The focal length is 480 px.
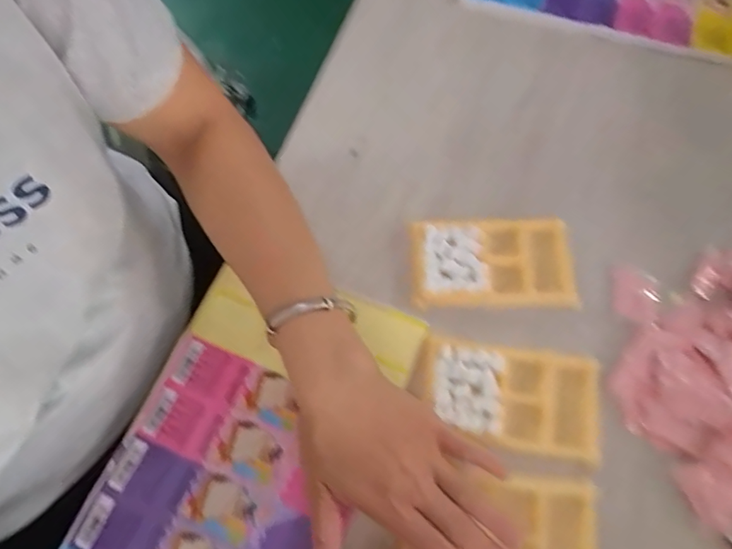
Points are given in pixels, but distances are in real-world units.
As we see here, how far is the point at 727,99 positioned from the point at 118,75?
617 millimetres

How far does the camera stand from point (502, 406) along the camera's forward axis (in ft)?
1.18

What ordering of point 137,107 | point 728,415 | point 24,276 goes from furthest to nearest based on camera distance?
point 728,415 → point 137,107 → point 24,276

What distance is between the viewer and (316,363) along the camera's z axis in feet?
0.98

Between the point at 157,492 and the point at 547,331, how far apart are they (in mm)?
317

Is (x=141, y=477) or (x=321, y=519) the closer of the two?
(x=321, y=519)

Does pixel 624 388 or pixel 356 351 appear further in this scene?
pixel 624 388

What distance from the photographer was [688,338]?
381 millimetres

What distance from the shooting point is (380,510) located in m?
0.30

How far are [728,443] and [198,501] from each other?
15.14 inches

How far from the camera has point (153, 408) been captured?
371 mm

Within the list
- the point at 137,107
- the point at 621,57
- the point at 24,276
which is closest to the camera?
the point at 24,276

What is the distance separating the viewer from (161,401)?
0.37m

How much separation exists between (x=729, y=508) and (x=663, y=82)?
443mm

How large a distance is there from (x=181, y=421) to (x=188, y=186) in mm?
174

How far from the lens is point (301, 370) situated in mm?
301

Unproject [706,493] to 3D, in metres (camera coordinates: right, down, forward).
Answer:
(0.247, 0.159, 0.342)

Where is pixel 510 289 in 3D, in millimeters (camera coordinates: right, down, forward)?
(120, 13, 399)

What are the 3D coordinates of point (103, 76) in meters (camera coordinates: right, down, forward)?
(-0.142, -0.108, 0.270)

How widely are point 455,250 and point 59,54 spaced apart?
0.29 meters

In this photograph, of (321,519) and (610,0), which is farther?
(610,0)

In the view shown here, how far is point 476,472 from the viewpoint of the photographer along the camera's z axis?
329mm

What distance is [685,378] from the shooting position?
365mm
